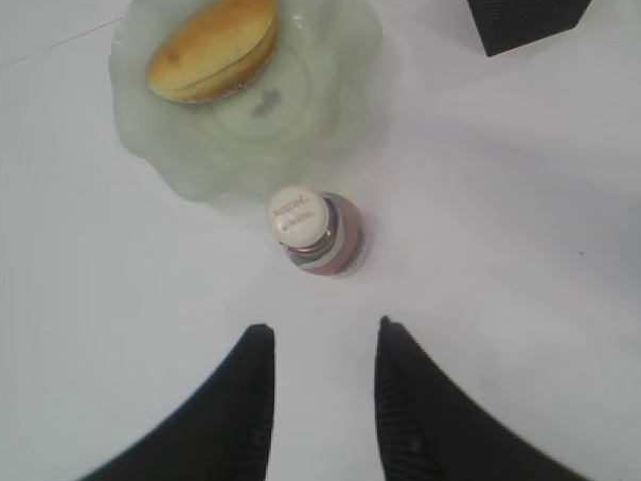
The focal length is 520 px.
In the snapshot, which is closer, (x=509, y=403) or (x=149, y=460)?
(x=149, y=460)

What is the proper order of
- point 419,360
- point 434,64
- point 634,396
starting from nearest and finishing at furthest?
point 419,360
point 634,396
point 434,64

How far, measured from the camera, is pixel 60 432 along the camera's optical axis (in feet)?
1.50

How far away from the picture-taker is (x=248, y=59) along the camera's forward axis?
1.339ft

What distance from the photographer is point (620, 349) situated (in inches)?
15.21

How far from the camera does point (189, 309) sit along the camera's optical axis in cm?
44.7

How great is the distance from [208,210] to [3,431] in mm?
268

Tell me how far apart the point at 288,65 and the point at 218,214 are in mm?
143

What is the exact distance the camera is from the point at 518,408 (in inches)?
15.54

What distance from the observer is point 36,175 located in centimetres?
48.6

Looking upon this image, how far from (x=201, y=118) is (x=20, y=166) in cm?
18.5

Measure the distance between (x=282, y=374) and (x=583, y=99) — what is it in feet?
1.06

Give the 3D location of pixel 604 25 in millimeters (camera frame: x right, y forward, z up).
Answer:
(222, 408, 168)

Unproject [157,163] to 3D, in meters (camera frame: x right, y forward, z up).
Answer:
(-0.128, 0.406, 0.060)

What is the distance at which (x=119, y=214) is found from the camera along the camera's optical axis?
0.47 metres

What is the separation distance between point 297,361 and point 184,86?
0.24 meters

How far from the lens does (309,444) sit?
0.42m

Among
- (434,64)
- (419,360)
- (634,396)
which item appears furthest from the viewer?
(434,64)

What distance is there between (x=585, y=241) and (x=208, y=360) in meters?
0.31

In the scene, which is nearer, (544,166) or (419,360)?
(419,360)

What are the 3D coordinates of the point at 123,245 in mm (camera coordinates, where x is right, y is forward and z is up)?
(-175, 464, -4)

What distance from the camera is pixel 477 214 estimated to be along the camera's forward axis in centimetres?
41.2
